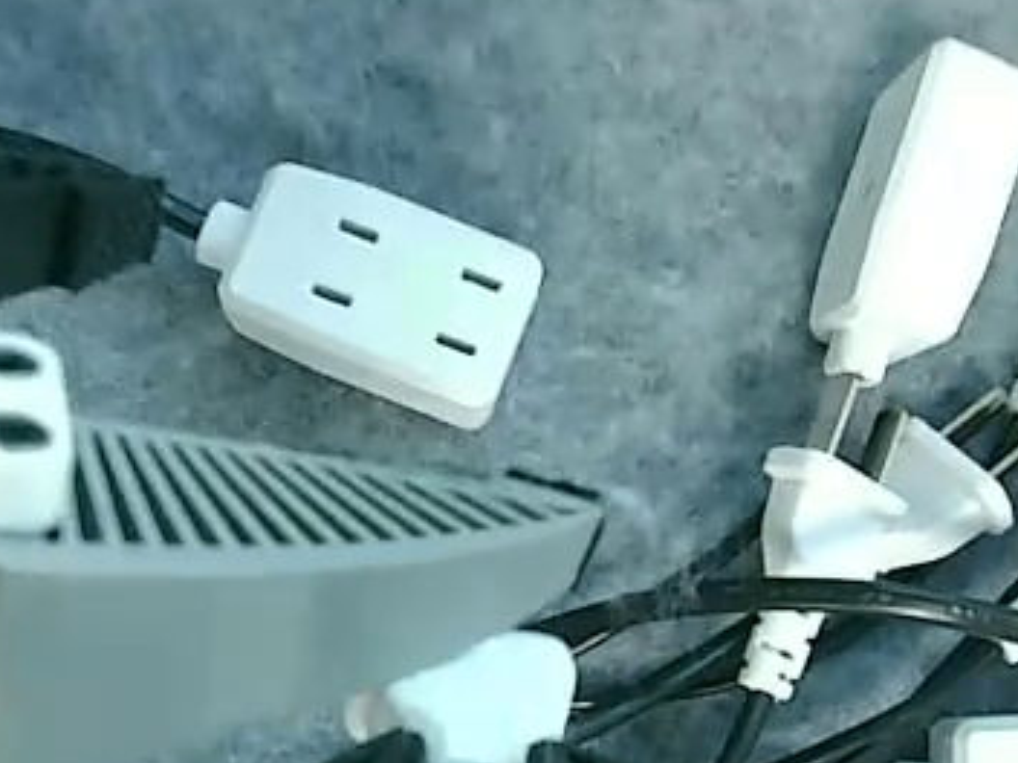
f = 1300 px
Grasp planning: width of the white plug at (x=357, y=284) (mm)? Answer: About 32 millimetres, judging by the image.
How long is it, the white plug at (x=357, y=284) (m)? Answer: About 0.056 metres, I think.
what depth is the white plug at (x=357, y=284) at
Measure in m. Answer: Close to 0.213 metres.
